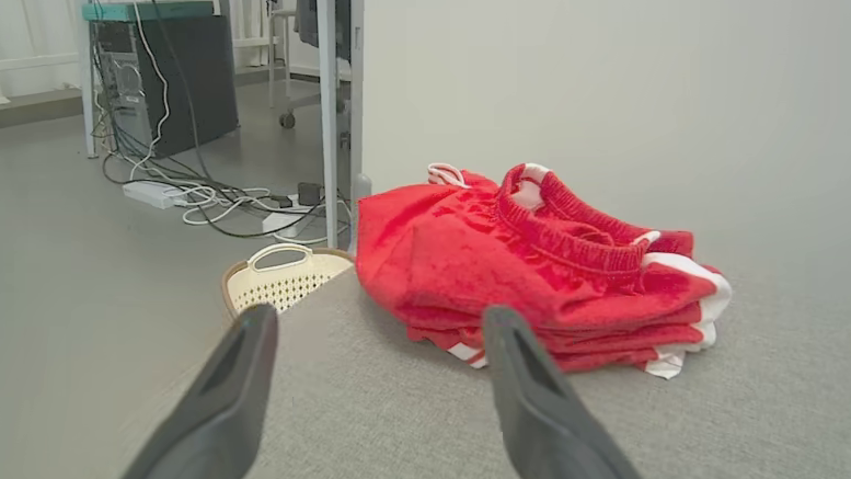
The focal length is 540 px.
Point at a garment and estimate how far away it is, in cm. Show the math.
Pixel: (541, 274)
Endpoints: (354, 256), (725, 278)
Size in the image = sqrt((725 - 354)^2 + (278 - 256)^2) = 372 px
Real size ≈ 23.2 cm
Distance = focal length * real size / size in the image = 540 * 23.2 / 372 = 33.7 cm
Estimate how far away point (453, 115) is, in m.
0.937
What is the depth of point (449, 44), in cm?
88.7
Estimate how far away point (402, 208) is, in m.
0.421
